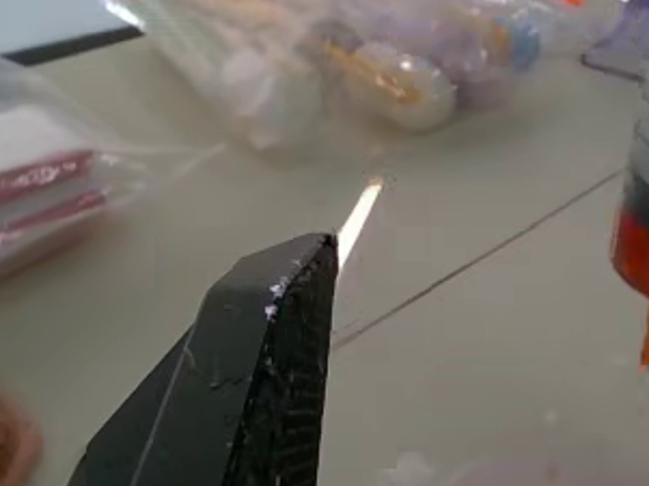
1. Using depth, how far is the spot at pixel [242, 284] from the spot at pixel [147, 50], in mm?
Straight line: 633 mm.
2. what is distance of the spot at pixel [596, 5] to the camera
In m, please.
It's roughly 0.688 m from the lens.
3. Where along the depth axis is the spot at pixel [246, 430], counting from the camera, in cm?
The camera is 6.7 cm from the spot at pixel [246, 430].
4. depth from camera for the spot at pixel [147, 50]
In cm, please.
Maybe 68.2 cm.
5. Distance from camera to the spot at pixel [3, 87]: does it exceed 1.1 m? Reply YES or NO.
NO
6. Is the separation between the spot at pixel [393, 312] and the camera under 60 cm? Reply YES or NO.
YES
